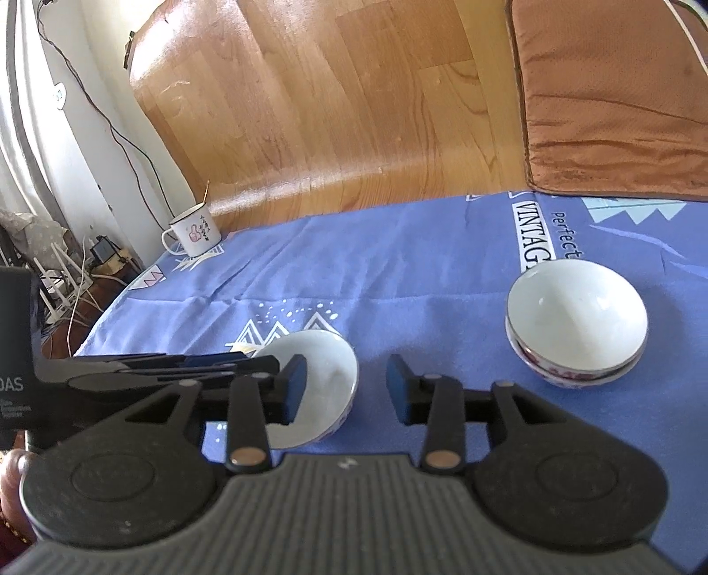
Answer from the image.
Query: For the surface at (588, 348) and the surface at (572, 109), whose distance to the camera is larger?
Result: The surface at (572, 109).
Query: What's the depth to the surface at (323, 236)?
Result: 47.4 centimetres.
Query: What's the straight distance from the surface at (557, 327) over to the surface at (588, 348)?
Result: 2.6 centimetres.
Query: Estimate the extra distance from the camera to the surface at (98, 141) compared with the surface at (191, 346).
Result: 27.0 centimetres.
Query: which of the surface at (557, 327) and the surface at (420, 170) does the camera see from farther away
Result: The surface at (420, 170).
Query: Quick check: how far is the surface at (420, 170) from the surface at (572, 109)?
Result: 26.6 centimetres.
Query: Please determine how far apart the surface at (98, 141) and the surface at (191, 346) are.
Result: 68.7 centimetres.
